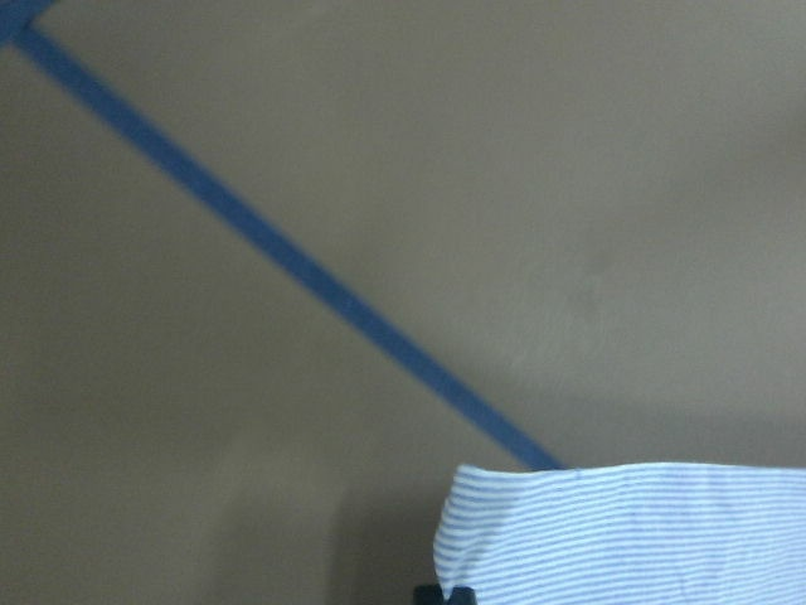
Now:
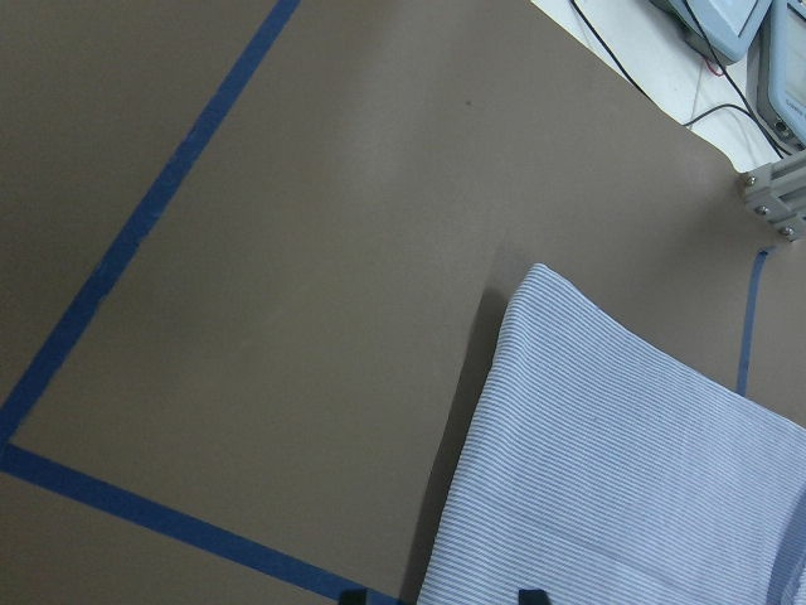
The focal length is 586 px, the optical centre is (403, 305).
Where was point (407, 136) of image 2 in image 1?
out of view
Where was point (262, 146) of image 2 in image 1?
out of view
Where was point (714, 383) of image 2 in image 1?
out of view
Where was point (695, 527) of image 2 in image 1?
out of view
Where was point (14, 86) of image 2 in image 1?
out of view
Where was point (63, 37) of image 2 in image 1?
out of view
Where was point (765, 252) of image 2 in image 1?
out of view
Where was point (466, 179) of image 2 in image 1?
out of view
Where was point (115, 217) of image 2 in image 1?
out of view
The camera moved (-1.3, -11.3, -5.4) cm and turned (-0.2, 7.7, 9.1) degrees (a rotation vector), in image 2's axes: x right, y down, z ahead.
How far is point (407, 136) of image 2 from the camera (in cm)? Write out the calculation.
In image 1: out of view, so can't triangulate
Depth by eye ≈ 34.0 cm
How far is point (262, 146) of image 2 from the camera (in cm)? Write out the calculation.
In image 1: out of view, so can't triangulate
Depth by eye ≈ 29.6 cm
